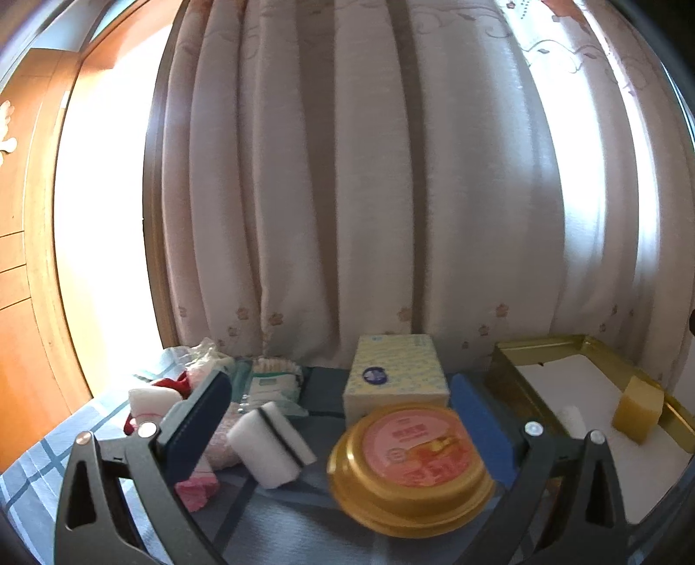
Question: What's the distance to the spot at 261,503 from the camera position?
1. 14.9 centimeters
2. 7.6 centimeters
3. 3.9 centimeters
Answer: 1. 14.9 centimeters

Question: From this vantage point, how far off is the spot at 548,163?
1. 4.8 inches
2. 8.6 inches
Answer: 2. 8.6 inches

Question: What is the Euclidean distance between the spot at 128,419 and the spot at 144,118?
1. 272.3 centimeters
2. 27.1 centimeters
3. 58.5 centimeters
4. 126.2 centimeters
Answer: 3. 58.5 centimeters

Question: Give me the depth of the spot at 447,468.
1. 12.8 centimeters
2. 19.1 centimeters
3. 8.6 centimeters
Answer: 1. 12.8 centimeters

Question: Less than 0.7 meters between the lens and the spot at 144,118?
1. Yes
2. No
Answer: 1. Yes

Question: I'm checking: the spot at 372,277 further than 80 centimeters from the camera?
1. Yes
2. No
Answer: 2. No

